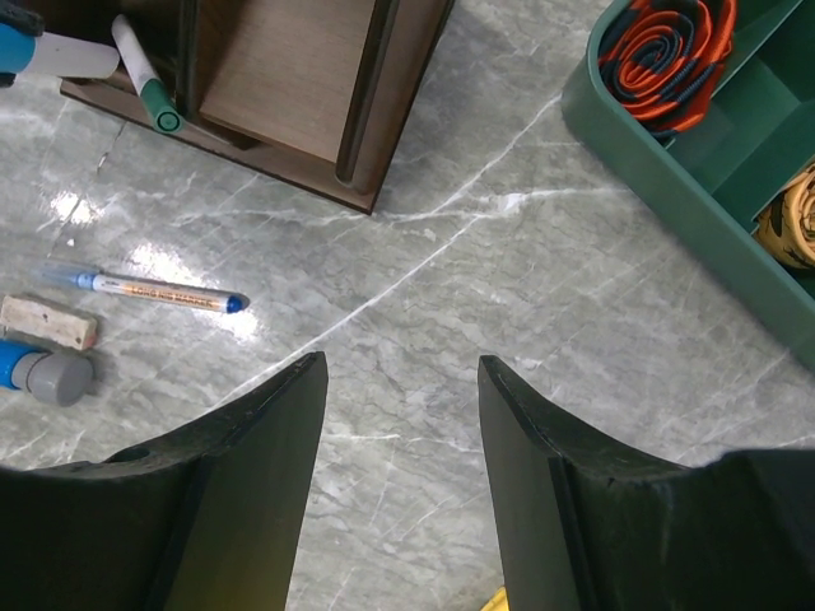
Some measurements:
Prompt: To get the pen at (57,273) more centred, should the arm rotate the camera a bit right?
Response: No

Prompt: If the camera had to dodge the pen at (57,273), which way should it dodge, right or left?
Response: Right

